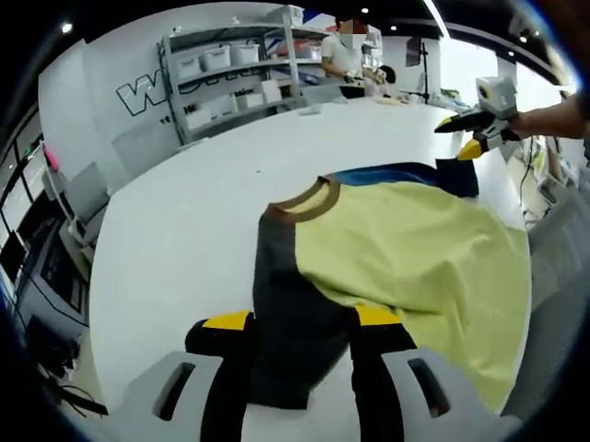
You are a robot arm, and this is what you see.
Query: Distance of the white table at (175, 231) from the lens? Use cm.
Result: roughly 31.2 centimetres
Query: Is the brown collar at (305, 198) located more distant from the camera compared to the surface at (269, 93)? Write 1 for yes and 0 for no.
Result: 0
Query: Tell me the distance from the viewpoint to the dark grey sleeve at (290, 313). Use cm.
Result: roughly 17.1 centimetres
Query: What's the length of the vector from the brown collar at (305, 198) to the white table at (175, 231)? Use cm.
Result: roughly 24.6 centimetres
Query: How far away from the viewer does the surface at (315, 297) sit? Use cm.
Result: roughly 18.2 centimetres
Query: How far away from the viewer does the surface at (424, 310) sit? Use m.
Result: roughly 0.151 metres
